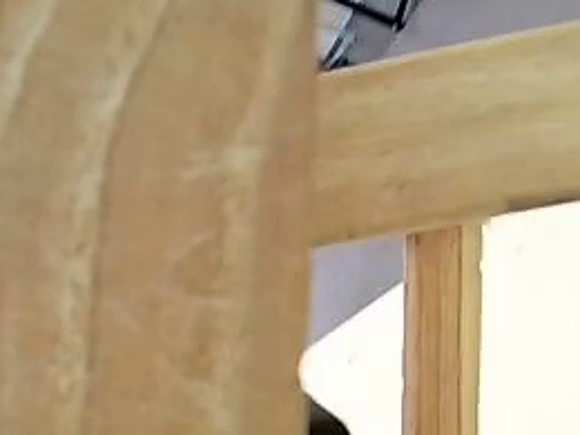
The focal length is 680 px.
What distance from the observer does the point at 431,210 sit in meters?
0.104

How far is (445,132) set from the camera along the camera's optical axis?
104mm

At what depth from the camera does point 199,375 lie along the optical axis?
5.9cm

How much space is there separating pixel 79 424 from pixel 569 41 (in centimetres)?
8.8

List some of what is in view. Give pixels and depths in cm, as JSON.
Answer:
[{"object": "crossbar", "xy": [576, 103], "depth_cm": 10.7}]

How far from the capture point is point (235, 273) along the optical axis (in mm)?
61

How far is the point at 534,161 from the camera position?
10.6cm

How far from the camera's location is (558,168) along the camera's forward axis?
0.351 ft

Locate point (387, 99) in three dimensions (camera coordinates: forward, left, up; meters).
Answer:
(0.103, -0.013, 0.016)

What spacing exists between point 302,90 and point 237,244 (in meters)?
0.015

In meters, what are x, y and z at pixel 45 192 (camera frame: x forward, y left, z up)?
(0.058, 0.022, 0.002)

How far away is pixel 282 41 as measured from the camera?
65 millimetres

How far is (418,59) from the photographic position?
10.9cm
